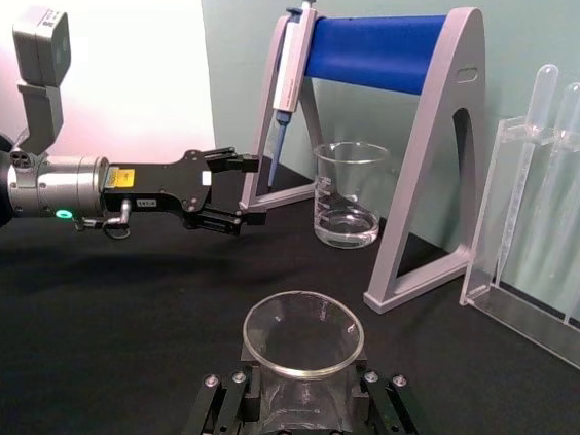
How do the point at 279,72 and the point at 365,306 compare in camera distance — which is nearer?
the point at 365,306

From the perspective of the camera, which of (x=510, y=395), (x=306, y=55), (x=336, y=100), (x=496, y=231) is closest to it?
(x=510, y=395)

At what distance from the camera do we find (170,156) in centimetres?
109.1

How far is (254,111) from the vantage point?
34.63 inches

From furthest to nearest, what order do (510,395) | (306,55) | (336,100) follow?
1. (336,100)
2. (306,55)
3. (510,395)

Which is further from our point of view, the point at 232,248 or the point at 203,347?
the point at 232,248

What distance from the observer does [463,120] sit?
37.6 centimetres

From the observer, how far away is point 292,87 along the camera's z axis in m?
0.492

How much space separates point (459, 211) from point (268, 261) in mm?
235

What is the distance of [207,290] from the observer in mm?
436

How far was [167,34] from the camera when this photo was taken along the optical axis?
0.959 meters

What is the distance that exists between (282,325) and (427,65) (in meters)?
0.287

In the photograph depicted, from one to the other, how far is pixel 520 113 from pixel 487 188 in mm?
98

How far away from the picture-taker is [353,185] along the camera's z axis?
0.481 m

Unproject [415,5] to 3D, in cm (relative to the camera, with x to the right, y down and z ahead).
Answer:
(14.4, -24.3, 46.4)

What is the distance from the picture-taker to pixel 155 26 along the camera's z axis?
3.090ft

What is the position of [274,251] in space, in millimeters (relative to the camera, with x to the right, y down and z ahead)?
(-20, 43, 511)

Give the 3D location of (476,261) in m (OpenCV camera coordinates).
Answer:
(0.183, 0.043, 0.397)

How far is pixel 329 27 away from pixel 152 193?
0.278 meters

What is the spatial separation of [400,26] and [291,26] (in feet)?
0.478

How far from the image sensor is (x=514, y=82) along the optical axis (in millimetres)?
393

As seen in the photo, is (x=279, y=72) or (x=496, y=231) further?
(x=279, y=72)

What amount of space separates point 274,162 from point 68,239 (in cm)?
30.0
